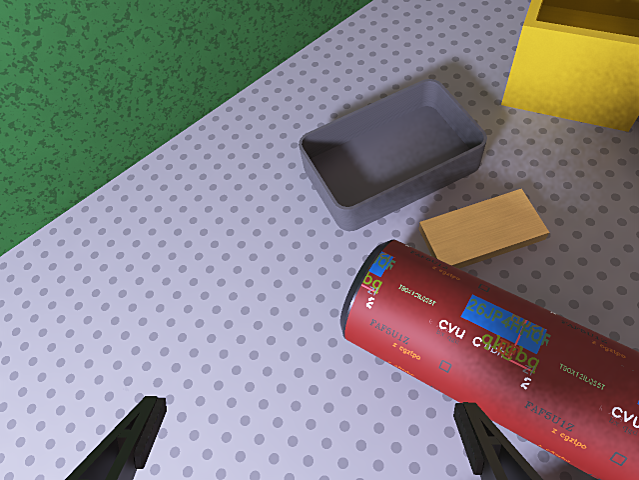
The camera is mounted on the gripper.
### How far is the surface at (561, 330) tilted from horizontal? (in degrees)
28

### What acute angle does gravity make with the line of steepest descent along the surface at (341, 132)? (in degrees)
0

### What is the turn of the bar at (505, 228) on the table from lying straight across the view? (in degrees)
17

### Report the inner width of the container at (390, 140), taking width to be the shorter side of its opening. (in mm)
57

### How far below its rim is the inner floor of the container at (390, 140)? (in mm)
21

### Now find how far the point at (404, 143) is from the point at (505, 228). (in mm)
83

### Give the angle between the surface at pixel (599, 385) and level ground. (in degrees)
6

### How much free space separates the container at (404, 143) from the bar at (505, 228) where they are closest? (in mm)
17

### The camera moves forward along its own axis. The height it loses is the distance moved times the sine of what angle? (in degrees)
60

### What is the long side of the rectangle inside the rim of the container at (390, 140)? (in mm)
92

